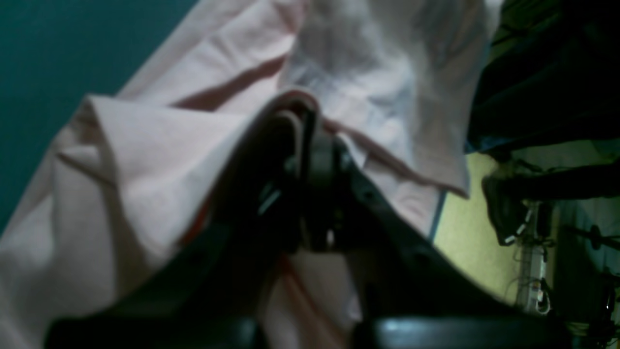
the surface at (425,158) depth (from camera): 20 centimeters
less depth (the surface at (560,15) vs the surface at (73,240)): the surface at (73,240)
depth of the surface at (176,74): 13 centimeters
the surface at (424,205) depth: 20 centimeters
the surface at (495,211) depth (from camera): 155 centimeters
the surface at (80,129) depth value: 11 centimeters
